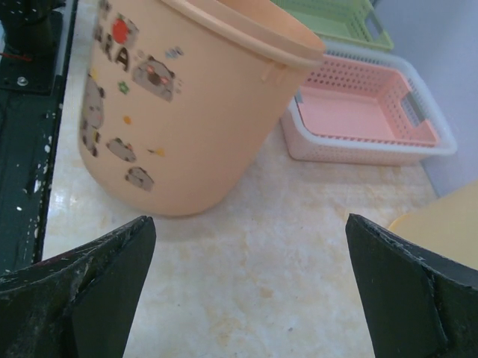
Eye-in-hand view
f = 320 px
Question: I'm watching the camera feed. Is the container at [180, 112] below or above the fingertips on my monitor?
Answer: Above

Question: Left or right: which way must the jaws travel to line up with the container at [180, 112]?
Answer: Left

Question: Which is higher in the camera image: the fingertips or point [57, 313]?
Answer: The fingertips

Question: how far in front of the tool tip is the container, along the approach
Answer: 162 mm

